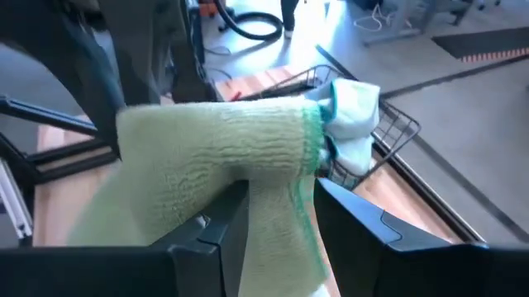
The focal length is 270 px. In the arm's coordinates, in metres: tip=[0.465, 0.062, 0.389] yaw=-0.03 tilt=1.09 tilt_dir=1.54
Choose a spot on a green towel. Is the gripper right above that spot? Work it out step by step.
Green towel: at (199, 145)
Where the gripper would land: (290, 192)
Offset right in the image ≈ -0.036 m
Offset up in the image ≈ 0.012 m
Image right, in the arm's axes = (cos(yaw), sin(yaw)) = (cos(-0.03), sin(-0.03)) = (1.000, -0.030)
Image up, in the arm's axes = (-sin(yaw), cos(yaw)) = (0.030, 1.000)
Move = offset right * image right + offset up * image up = -0.036 * (1.000, -0.030) + 0.012 * (0.030, 1.000) = (-0.036, 0.013) m
Target = tip + move = (0.465, 0.062) + (-0.036, 0.013) = (0.429, 0.075) m
Length of the move = sqrt((-0.036)^2 + 0.013^2) = 0.038 m
Lined up (within 0.02 m)? 0.038 >= 0.02, so no
